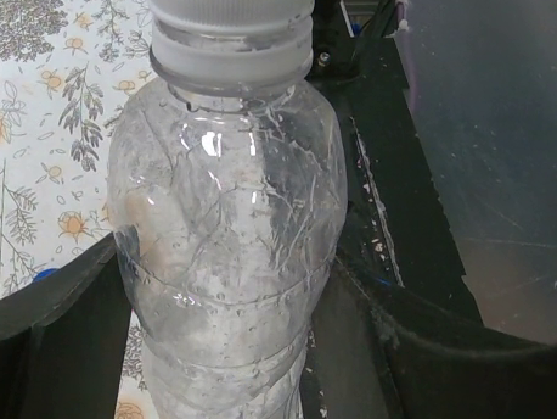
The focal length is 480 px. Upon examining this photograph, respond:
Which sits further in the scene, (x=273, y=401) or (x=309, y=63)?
(x=273, y=401)

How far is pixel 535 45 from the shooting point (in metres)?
0.516

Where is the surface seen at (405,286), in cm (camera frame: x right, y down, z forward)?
(9.4, 5.7, 37.0)

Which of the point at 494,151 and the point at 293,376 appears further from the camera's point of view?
the point at 494,151

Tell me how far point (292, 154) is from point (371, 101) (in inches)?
14.41

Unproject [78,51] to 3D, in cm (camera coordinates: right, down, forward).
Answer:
(-18.0, -14.2, 40.6)

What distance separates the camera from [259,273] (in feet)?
0.334

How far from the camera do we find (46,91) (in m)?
0.383

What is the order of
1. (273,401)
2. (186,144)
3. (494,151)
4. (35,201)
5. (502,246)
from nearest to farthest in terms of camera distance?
(186,144) < (273,401) < (35,201) < (502,246) < (494,151)

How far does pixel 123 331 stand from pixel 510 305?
335 mm

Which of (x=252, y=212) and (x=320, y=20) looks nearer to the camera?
(x=252, y=212)

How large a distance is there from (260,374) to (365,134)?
326 millimetres

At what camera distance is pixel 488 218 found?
16.20 inches

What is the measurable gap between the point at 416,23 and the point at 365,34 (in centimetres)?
6.3

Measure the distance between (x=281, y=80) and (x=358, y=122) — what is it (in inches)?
13.88

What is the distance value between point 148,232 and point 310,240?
3.5cm

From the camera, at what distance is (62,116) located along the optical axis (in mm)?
376

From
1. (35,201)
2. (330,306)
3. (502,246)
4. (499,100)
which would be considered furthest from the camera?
(499,100)

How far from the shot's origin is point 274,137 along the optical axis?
0.093m

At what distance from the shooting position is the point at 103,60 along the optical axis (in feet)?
1.336

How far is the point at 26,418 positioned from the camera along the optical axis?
66mm

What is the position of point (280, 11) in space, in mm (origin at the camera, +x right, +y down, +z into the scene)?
(0, -32, 77)

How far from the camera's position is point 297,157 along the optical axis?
9.6cm
